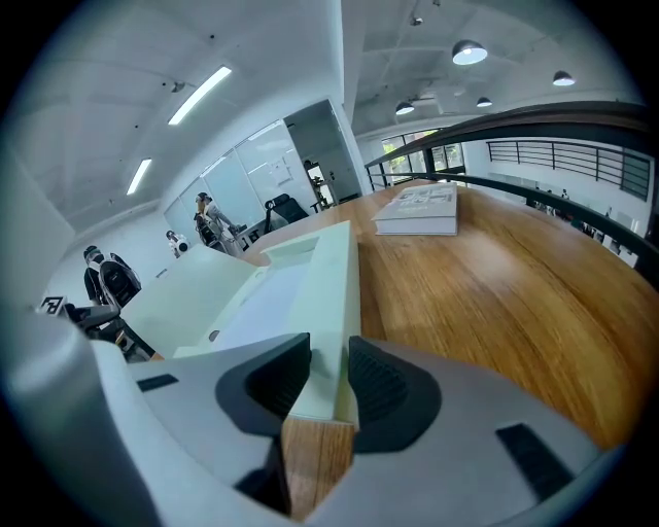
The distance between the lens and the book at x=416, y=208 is 1 ft.
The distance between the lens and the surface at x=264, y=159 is 8 ft.
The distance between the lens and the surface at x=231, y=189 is 9 ft.
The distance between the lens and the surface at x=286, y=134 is 7 ft.
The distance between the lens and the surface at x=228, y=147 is 8 ft.
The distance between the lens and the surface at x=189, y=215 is 10 ft.
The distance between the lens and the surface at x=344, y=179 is 17 ft.
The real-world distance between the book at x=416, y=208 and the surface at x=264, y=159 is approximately 10 ft.
